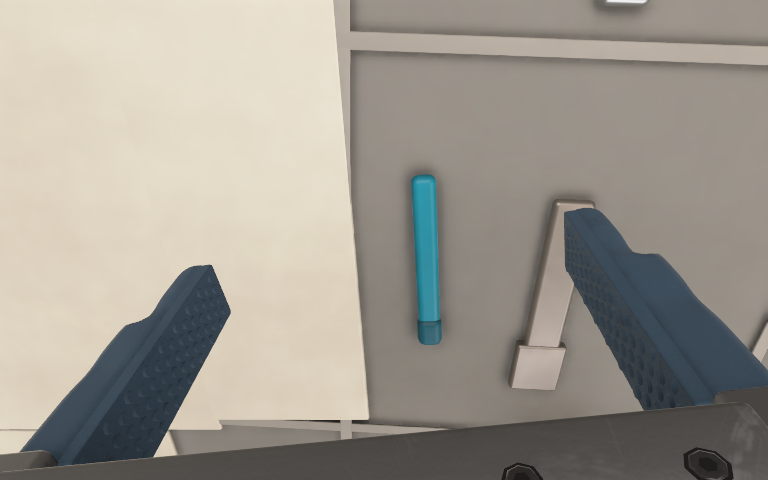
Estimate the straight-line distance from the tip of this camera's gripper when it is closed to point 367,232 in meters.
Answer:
0.11

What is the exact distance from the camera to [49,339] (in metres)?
0.31

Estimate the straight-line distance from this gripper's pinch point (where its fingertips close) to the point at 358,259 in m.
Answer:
0.12

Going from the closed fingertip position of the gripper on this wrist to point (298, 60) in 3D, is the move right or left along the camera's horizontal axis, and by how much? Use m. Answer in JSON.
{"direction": "left", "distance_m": 0.040}

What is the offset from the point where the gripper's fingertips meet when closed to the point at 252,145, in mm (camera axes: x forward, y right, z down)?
(86, -66, -55)

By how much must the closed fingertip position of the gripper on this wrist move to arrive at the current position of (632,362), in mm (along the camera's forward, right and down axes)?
(-52, 52, 18)

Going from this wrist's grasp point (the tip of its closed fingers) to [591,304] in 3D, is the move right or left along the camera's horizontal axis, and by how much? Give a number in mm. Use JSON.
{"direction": "right", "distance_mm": 54}

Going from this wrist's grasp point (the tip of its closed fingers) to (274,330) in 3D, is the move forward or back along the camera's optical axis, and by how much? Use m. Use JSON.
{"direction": "forward", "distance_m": 0.141}

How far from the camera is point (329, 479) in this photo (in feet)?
0.20

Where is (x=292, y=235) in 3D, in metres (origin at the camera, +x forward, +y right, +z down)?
(0.264, -0.050, -0.002)

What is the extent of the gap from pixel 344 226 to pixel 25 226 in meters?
0.18

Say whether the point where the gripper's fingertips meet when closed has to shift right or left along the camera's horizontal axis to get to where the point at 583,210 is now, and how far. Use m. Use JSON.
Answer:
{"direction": "right", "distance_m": 0.057}

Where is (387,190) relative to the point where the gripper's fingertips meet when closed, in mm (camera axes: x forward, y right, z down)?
(99, 1, -34)

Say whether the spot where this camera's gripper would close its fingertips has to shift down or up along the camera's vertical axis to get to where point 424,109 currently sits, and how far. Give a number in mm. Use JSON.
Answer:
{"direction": "up", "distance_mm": 71}

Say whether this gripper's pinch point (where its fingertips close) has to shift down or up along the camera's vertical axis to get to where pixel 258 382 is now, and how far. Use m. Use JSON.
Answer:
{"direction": "down", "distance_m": 0.086}

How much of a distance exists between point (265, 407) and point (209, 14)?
0.796 ft

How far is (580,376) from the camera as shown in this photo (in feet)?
1.01

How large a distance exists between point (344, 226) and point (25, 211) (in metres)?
0.17

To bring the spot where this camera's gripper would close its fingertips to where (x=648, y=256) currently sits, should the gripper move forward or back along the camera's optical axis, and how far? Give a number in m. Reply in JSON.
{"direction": "back", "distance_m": 0.041}

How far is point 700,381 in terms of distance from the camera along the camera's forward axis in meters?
0.08
